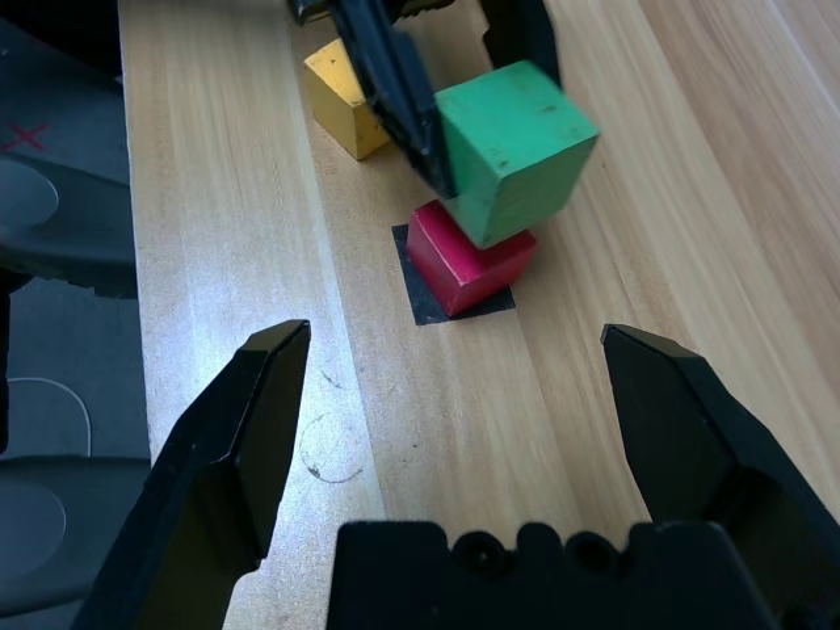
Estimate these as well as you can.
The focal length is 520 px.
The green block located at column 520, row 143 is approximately 4.6 centimeters in width.
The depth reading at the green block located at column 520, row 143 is 16.2 centimeters.
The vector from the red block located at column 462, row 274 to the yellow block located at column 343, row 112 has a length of 10.2 centimeters.
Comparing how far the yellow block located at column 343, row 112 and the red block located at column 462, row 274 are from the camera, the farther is the yellow block.
